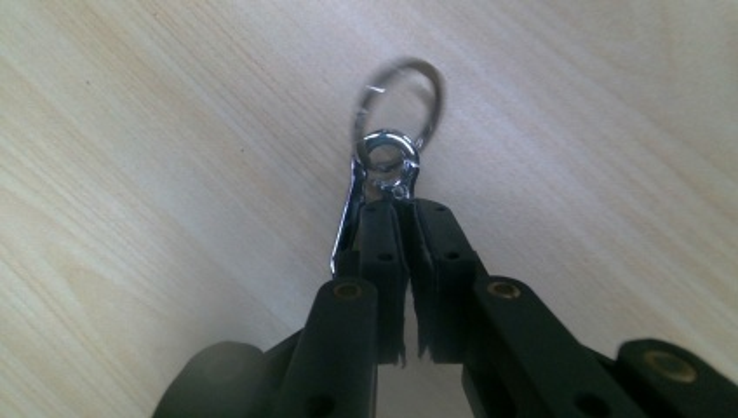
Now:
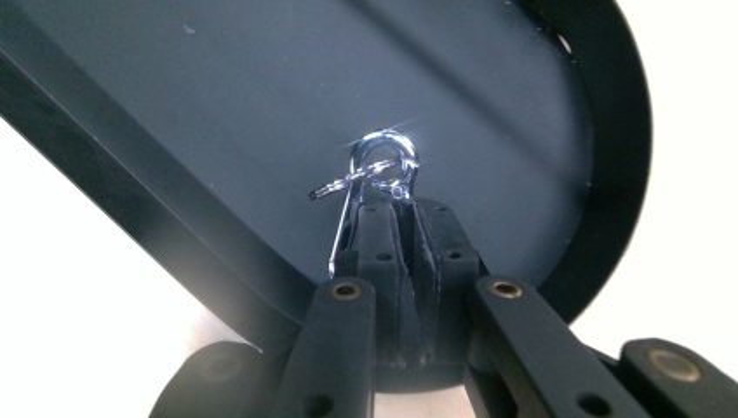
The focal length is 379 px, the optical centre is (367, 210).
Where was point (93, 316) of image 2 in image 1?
out of view
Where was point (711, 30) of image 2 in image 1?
out of view
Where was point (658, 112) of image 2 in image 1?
out of view
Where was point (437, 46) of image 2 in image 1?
out of view
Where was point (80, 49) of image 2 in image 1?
out of view
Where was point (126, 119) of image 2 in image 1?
out of view
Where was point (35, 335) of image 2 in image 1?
out of view
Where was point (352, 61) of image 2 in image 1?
out of view
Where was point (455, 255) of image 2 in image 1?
on the gripper
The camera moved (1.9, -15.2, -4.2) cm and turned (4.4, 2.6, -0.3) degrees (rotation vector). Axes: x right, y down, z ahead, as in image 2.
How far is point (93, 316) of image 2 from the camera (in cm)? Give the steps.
Match in image 1: out of view, so can't triangulate
Estimated depth ≈ 14.9 cm
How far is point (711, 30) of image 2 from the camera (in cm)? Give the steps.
Match in image 1: out of view, so can't triangulate
Estimated depth ≈ 14.0 cm
